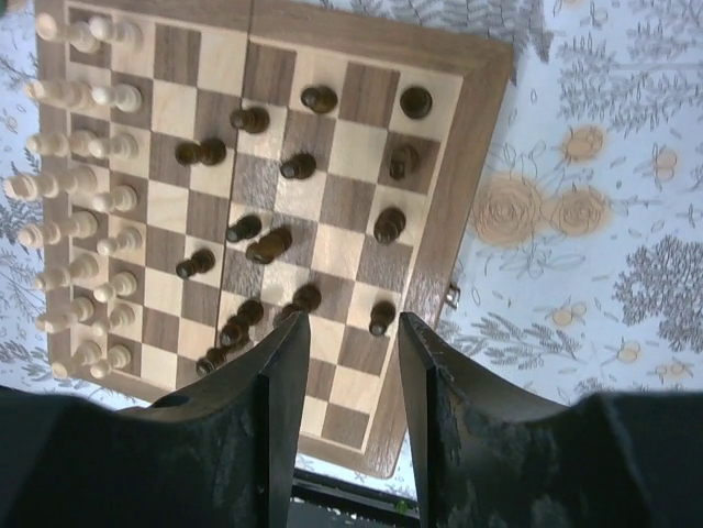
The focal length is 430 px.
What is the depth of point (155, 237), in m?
0.289
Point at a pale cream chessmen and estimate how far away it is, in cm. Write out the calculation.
Location: (84, 266)
Edges: (34, 283), (96, 262)
Apparent span = √((96 - 34)² + (283 - 262)²) = 65 px
True span ≈ 4.1 cm
Depth = focal length × true span / apparent span = 430 × 4.1 / 65 = 27.1 cm
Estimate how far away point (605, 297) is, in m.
0.264
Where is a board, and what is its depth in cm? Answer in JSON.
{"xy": [203, 65], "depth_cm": 24.9}
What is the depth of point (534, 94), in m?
0.241
